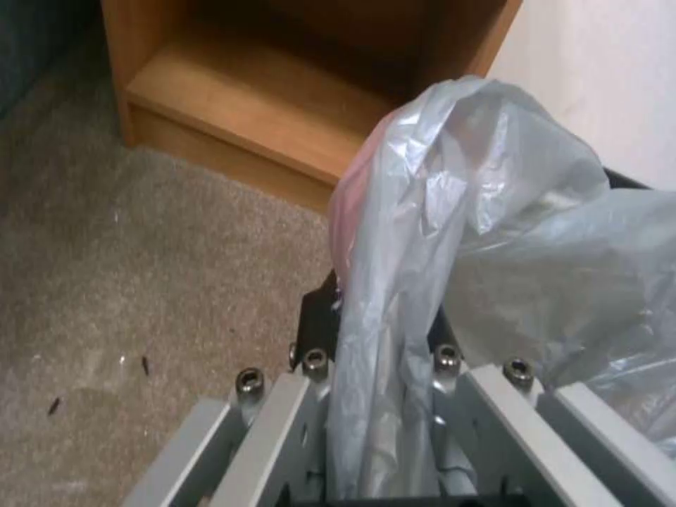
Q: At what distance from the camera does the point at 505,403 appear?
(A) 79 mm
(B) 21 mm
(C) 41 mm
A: A
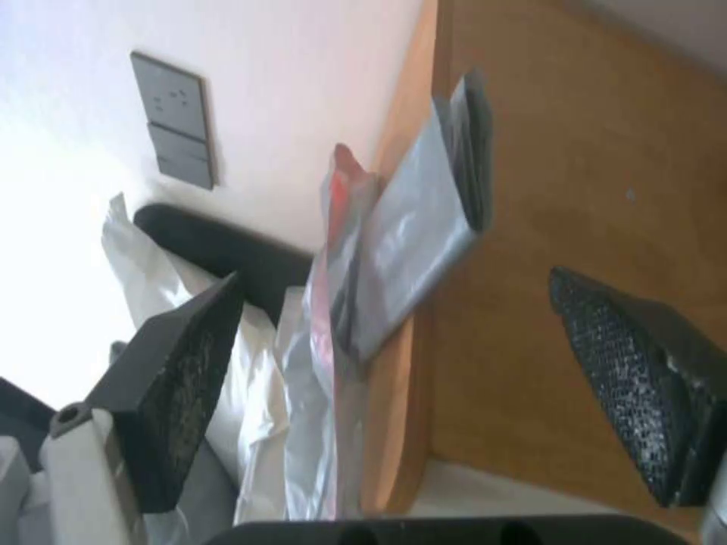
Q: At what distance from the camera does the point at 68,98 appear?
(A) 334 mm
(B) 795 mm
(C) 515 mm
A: C
